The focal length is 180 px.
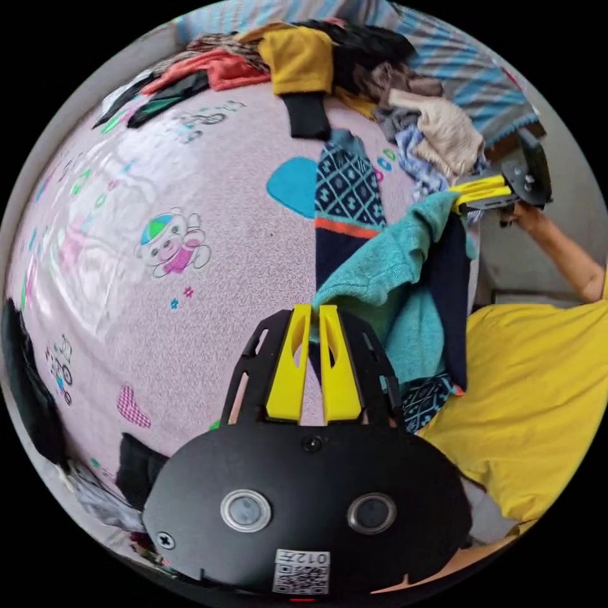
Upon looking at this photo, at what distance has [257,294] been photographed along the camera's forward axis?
26.2 centimetres

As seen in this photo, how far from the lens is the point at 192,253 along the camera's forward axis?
0.240 meters

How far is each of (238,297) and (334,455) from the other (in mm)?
248

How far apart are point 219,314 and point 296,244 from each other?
0.162 metres

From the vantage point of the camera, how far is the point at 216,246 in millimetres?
249

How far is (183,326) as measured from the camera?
238 millimetres

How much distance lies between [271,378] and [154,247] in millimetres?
312

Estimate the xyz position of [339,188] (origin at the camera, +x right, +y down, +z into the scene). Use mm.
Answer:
(64, -228, 287)

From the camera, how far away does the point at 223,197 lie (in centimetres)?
25.0

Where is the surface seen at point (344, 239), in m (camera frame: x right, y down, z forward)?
(0.067, -0.120, 0.285)

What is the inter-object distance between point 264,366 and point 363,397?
0.046 metres

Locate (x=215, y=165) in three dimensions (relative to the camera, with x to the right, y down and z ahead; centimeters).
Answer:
(-17.1, -27.1, 24.4)

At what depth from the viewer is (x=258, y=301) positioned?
263 millimetres

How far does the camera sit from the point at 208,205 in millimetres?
245

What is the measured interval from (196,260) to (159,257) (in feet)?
0.235

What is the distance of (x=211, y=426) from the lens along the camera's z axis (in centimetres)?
23.8

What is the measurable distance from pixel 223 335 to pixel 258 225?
0.599 ft

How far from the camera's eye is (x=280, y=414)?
61 millimetres
